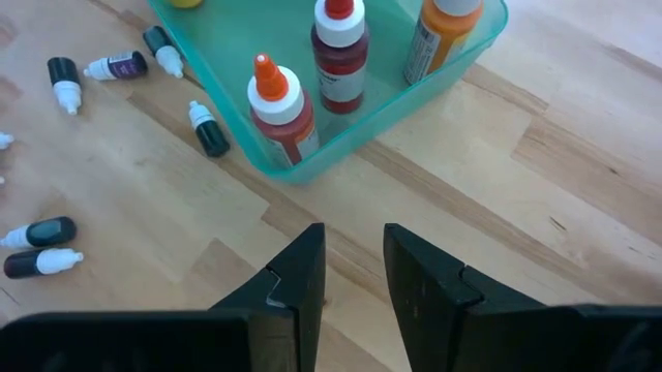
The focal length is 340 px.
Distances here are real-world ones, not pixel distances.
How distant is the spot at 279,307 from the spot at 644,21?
Around 37.4 cm.
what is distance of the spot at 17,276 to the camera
Around 23.6 cm.
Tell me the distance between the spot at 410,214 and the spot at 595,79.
Around 18.5 cm.
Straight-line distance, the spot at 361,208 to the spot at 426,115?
Around 9.0 cm.
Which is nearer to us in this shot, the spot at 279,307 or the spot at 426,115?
The spot at 279,307.
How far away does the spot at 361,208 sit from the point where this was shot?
Around 25.0 cm.
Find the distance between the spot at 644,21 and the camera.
Around 27.2 cm.
